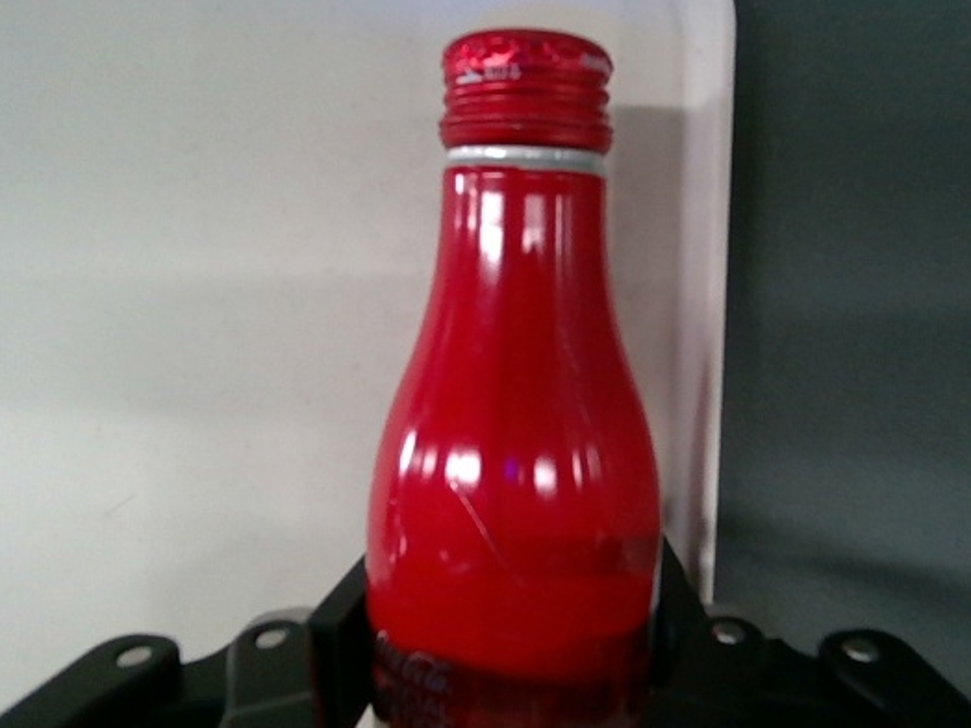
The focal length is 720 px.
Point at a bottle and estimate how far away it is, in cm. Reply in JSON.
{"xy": [514, 523], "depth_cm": 10.2}
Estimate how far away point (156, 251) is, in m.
0.174
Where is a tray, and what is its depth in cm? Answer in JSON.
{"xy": [201, 89], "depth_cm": 17.0}
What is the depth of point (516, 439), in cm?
10.4
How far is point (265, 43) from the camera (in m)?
0.168
